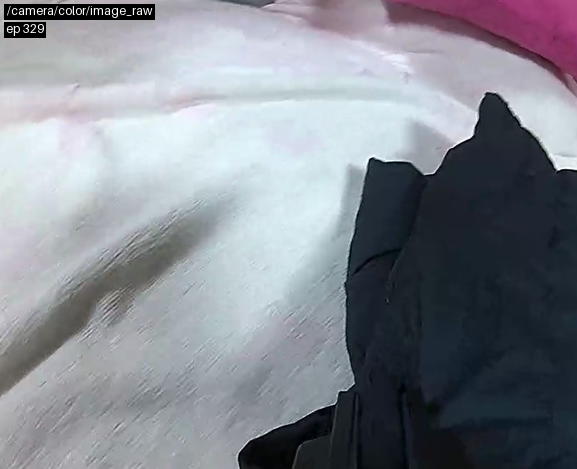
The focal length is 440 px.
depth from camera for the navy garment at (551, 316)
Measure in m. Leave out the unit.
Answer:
0.155
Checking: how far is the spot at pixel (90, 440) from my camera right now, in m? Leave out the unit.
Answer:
0.133
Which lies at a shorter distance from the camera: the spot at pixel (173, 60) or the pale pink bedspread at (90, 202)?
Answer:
pale pink bedspread at (90, 202)
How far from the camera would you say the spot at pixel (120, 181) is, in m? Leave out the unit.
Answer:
0.207
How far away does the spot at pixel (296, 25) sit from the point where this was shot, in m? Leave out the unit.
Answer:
0.418
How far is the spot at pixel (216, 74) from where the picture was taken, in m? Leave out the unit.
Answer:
0.291
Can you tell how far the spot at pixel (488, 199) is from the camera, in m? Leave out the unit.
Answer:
0.189
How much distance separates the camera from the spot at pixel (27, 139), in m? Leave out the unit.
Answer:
0.207
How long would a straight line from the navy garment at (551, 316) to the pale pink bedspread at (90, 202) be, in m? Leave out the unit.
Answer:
0.215
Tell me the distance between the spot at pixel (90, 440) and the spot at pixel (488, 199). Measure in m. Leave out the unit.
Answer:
0.198
